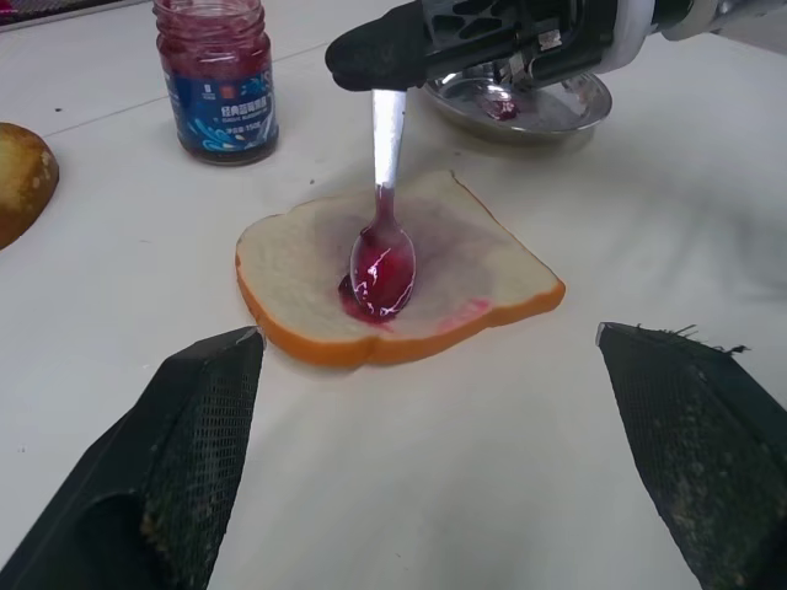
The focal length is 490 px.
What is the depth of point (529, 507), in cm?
16.7
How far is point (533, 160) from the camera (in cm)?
32.3
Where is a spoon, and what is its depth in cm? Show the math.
Pixel: (384, 252)
Endpoints: (382, 90), (382, 320)
Apparent size = 320 - 90 = 230 px
Actual size: about 9.3 cm
Depth = focal length * actual size / apparent size = 490 * 9.3 / 230 = 19.8 cm
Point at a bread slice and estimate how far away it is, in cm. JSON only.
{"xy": [480, 282], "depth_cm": 22.3}
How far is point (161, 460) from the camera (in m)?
0.060
